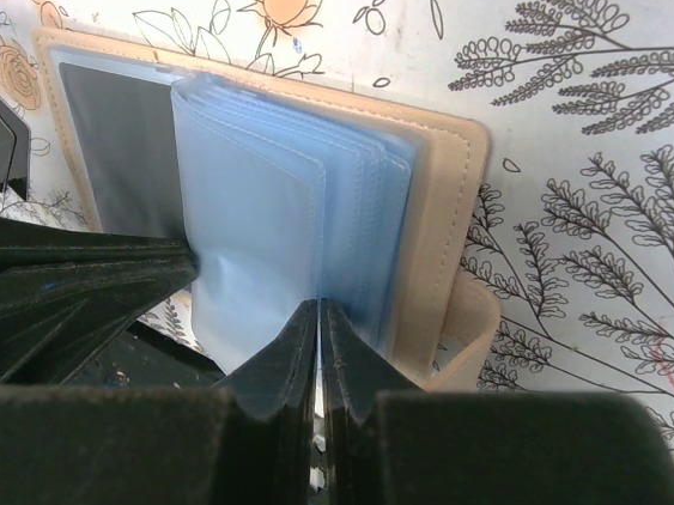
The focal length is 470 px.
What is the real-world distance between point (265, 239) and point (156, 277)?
45mm

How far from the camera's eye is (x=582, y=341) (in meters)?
0.12

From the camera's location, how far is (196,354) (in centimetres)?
23.0

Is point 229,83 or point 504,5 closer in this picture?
point 504,5

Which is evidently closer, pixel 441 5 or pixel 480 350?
pixel 441 5

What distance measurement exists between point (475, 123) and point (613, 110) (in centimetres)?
2.7

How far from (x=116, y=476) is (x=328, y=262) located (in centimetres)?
10.9

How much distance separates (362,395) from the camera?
3.04 inches

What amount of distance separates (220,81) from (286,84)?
22 mm

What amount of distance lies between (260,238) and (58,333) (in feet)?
0.26

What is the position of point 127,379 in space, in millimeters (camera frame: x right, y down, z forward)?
(-134, 81, 295)

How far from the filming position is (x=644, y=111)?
89mm

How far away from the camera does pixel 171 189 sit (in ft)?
0.53

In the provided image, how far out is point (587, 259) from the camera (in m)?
0.11

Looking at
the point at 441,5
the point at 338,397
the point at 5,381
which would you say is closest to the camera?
the point at 338,397

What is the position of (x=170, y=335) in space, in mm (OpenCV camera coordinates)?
(-81, 40, 226)

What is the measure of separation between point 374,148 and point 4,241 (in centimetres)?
11.4

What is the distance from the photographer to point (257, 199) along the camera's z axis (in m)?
0.14

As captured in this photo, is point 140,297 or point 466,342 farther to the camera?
point 140,297

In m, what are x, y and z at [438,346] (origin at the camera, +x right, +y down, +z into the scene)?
(0.030, 0.028, 0.140)

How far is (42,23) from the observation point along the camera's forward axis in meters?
0.17

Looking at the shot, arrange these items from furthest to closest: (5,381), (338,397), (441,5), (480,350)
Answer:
(5,381) > (480,350) > (441,5) > (338,397)

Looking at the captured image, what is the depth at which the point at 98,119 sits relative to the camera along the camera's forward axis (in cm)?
16.6
